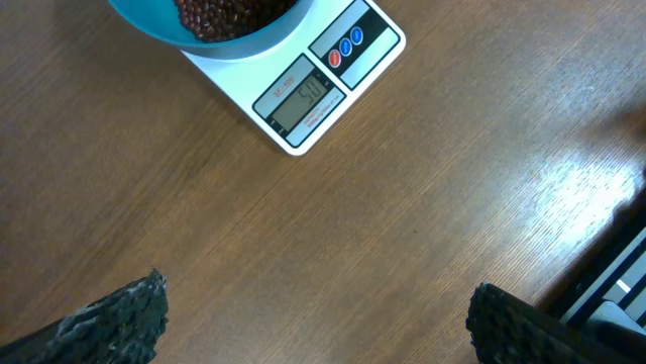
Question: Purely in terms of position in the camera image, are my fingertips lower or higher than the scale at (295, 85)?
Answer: lower

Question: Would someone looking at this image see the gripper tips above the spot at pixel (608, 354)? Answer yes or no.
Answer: yes

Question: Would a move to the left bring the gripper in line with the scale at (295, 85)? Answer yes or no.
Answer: yes

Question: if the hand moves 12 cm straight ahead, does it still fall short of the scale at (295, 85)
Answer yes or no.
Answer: yes

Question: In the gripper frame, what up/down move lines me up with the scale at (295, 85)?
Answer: 2.1 cm up

